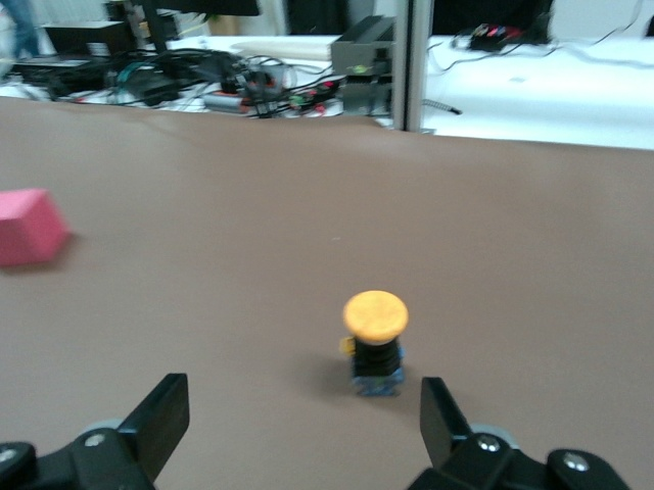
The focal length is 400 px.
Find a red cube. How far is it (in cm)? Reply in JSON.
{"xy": [35, 232], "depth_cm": 41.6}
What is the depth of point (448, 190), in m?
0.484
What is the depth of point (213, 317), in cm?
35.0
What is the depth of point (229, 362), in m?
0.312
